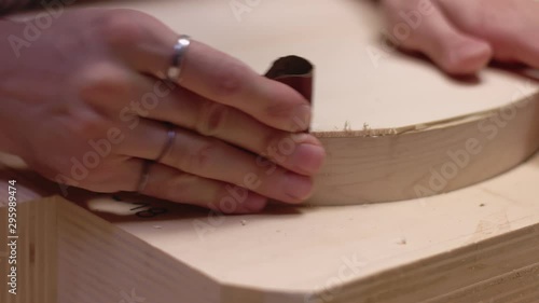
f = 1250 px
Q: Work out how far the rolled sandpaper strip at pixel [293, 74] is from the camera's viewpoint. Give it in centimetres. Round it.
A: 56 cm
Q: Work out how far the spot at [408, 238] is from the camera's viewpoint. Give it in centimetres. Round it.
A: 56 cm
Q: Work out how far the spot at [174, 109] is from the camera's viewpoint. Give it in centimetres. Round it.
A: 54 cm
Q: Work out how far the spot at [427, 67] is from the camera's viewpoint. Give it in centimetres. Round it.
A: 69 cm
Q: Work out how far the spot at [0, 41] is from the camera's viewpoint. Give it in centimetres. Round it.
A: 56 cm
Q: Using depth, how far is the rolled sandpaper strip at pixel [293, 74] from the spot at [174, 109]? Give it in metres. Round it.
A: 0.06 m
